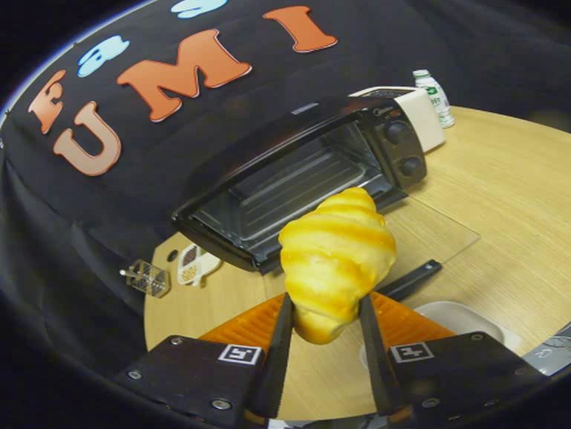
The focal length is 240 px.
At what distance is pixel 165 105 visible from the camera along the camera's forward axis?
1.995 feet

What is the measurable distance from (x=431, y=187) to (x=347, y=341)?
30.4cm

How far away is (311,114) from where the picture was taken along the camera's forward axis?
1.190ft

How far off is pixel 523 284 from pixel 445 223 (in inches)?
6.11

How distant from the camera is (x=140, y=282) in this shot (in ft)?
1.88

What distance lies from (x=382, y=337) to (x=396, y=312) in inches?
1.00

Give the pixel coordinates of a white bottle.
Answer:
(435, 94)

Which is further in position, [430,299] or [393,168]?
[393,168]

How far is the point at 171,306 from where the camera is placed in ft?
1.66

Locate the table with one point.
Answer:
[536, 217]

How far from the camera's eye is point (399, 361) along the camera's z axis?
58mm

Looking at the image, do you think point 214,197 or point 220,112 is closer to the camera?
point 214,197

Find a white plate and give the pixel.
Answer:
(469, 319)

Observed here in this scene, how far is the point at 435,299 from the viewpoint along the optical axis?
0.742 ft

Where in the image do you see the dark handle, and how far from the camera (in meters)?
[410,281], 0.227 meters

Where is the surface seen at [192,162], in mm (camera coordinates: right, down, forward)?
(-310, -191, 745)

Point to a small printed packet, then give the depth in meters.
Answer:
(194, 263), 0.570 meters

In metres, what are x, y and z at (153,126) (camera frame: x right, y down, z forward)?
(-0.428, -0.306, 0.637)

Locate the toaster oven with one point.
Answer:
[291, 173]

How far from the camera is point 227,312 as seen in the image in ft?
1.30

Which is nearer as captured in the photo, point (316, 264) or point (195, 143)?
point (316, 264)

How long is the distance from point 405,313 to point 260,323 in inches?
2.77

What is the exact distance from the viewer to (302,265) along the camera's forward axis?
13.1 cm
